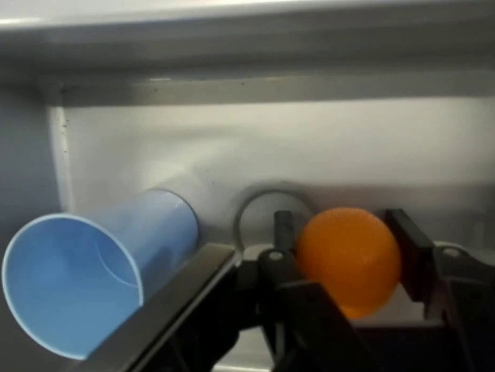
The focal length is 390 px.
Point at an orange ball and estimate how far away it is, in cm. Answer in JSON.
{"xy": [350, 261], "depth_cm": 13.7}
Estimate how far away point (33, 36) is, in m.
0.12
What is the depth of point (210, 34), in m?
0.12
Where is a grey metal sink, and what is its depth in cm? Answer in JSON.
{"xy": [309, 130], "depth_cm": 16.5}
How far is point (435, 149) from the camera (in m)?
0.16
